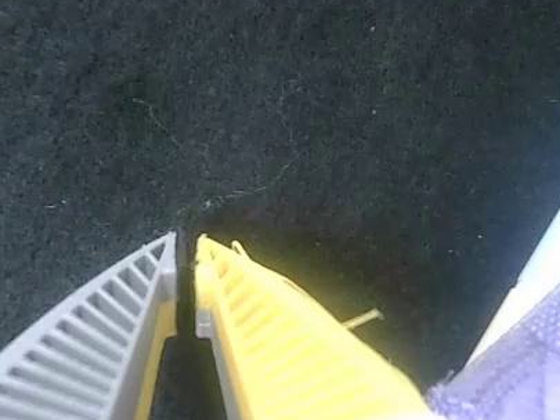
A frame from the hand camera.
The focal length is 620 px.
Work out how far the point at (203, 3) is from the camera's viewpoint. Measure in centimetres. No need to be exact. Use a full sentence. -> The estimated depth of the point at (203, 3) from the camera is 17 centimetres.
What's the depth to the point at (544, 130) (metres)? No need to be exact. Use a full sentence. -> From the viewpoint of this photo, the point at (544, 130) is 0.16 metres away.
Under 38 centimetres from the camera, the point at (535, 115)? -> yes
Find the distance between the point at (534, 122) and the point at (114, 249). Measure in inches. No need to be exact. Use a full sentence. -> A straight line from the point at (534, 122) to the point at (114, 249) would be 5 inches long.
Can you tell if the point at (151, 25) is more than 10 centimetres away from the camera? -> yes
